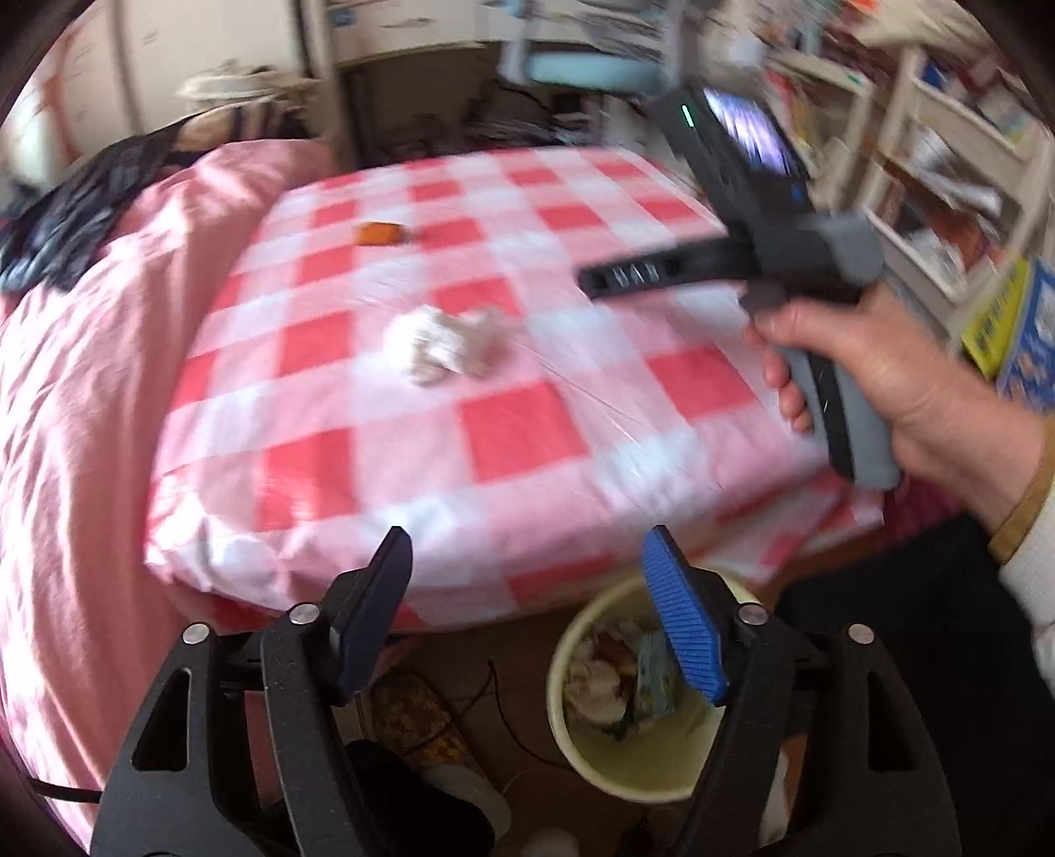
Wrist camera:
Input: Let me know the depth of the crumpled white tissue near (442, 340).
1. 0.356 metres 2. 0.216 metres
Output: 2. 0.216 metres
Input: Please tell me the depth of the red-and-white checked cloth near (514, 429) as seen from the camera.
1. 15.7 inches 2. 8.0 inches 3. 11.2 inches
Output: 2. 8.0 inches
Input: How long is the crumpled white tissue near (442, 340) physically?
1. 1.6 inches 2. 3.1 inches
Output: 2. 3.1 inches
